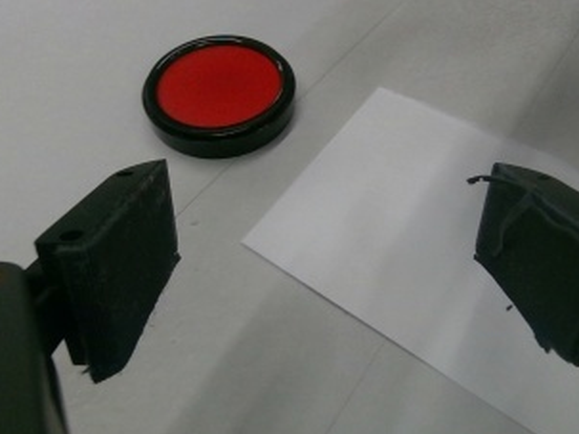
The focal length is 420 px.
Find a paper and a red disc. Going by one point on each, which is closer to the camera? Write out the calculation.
Paper: at (369, 228), depth ~ 16.2 cm
Red disc: at (220, 85), depth ~ 18.8 cm
Comparison: 16.2 < 18.8
Answer: paper
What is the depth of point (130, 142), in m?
0.19
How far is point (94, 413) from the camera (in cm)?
12.8
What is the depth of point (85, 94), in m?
0.20
